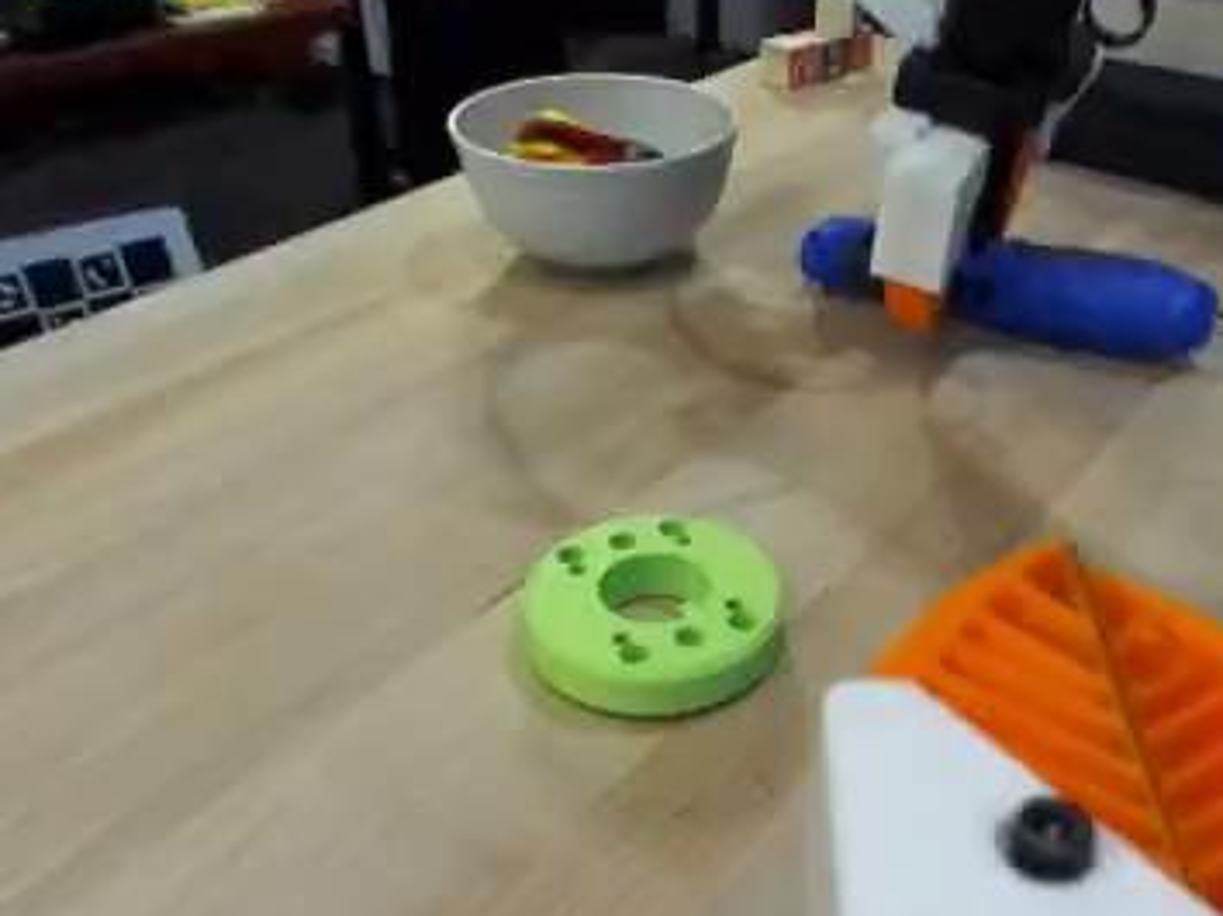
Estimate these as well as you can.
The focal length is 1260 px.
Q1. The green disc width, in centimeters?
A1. 8.3

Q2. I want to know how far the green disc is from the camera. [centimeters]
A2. 44.7

